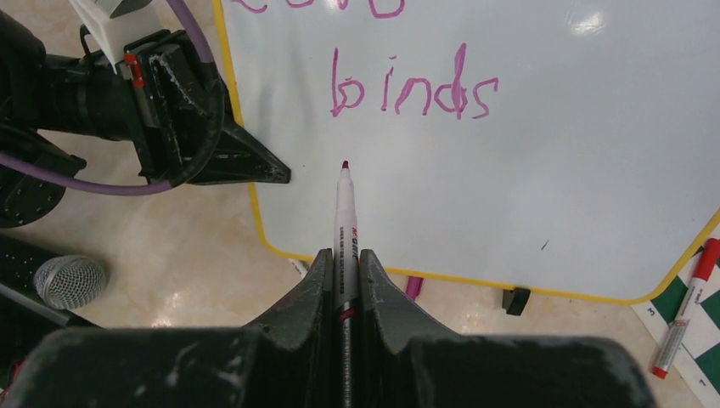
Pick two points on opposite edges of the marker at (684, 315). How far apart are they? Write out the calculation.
Actual size ≈ 14.0 cm
Edges: (658, 376), (717, 239)
Apparent size = √((717 - 658)² + (376 - 239)²) = 149 px
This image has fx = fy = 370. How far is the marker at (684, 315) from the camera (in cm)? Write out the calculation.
Distance from the camera = focal length · actual size / apparent size = 370 · 14.0 / 149 = 34.8 cm
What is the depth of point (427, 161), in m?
0.267
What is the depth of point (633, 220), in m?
0.266
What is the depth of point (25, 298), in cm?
36.5
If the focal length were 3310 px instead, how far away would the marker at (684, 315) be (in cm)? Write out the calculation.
Distance from the camera = focal length · actual size / apparent size = 3310 · 14.0 / 149 = 311.0 cm
